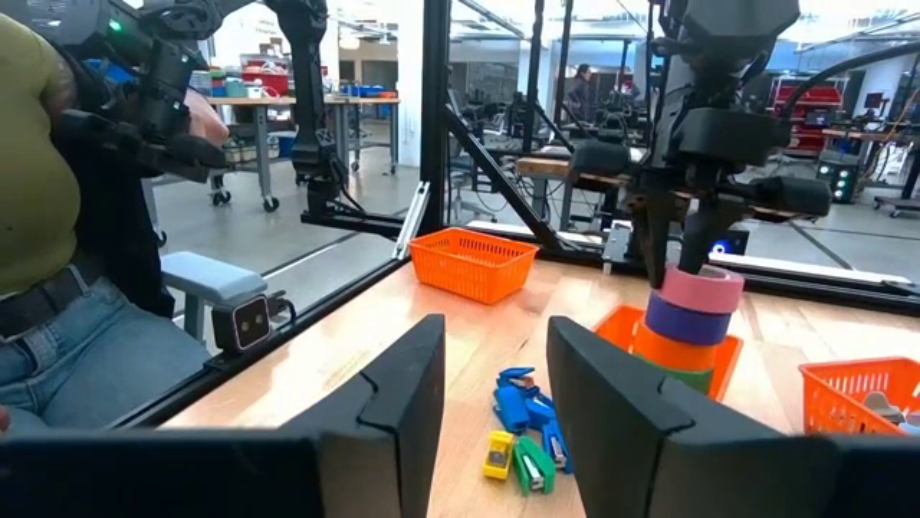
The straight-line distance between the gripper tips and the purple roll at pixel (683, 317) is 0.276m.
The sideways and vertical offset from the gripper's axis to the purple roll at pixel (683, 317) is 0.152m right and 0.102m down.
